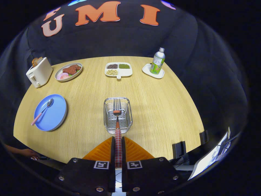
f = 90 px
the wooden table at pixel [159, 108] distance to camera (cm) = 36.9
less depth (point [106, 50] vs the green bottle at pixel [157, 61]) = green bottle at pixel [157, 61]
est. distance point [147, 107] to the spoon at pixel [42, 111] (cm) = 51.2
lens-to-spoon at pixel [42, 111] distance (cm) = 27.1
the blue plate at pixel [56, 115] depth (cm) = 28.3
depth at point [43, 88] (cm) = 37.5
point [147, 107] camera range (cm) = 36.6
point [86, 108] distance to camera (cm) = 33.7
